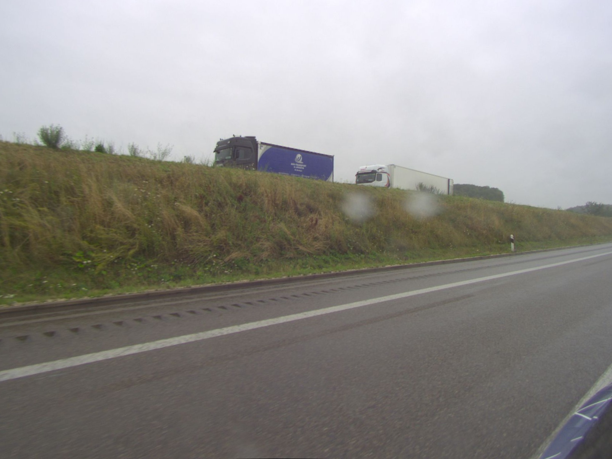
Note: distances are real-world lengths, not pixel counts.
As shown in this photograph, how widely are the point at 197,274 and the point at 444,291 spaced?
6.71 m

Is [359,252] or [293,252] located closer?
[293,252]

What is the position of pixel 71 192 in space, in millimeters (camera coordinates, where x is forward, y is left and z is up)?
(11035, 7087, 1086)

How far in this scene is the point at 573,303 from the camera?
774 cm

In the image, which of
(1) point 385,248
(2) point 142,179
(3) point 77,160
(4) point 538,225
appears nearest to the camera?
(3) point 77,160

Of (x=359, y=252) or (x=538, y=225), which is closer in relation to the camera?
(x=359, y=252)

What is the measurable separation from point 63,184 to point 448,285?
11079mm

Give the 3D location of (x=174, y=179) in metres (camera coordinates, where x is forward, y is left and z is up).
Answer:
(14.42, 5.12, 1.86)

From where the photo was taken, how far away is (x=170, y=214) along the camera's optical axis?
11.8m

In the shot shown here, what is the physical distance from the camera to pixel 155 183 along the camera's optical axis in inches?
550

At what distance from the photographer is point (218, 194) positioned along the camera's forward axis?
14048 millimetres

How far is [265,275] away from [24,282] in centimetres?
585

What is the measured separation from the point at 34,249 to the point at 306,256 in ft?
29.5

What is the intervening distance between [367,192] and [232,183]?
35.4 ft

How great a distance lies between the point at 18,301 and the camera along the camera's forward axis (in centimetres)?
669

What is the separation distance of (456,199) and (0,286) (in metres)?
34.0

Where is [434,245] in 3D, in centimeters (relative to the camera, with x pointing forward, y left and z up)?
(2224, -729, -89)

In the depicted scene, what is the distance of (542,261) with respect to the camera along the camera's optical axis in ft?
56.9

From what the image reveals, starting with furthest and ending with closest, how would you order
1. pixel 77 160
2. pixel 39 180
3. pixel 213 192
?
pixel 213 192, pixel 77 160, pixel 39 180

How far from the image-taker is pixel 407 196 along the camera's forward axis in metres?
27.0

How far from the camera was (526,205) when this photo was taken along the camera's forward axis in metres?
44.0

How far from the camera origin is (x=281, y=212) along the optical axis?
1673 centimetres

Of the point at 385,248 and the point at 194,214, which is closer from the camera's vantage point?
the point at 194,214
